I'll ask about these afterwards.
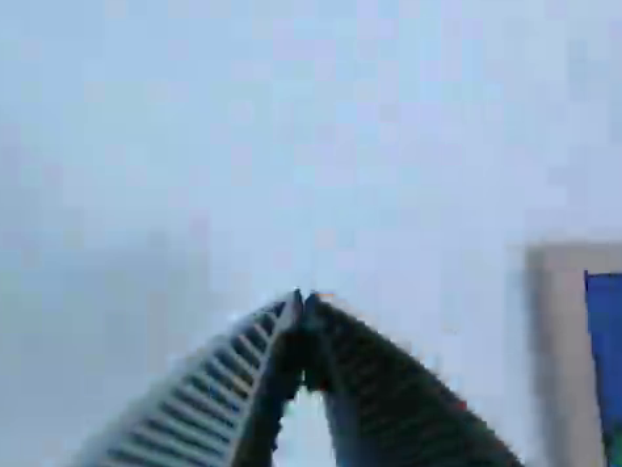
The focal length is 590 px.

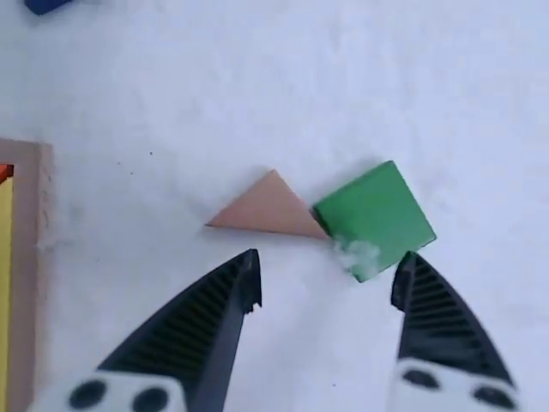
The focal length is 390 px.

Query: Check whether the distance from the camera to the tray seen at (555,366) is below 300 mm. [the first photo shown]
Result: Yes.
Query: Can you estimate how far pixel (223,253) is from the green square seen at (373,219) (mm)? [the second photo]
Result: 62 mm.
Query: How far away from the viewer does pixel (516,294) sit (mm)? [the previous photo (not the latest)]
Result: 186 mm.
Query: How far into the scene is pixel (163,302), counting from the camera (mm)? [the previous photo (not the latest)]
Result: 195 mm.
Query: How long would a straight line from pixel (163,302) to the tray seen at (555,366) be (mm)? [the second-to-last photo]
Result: 124 mm.
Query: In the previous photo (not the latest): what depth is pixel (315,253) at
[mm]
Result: 193 mm.
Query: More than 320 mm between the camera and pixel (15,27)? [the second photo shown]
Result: No.
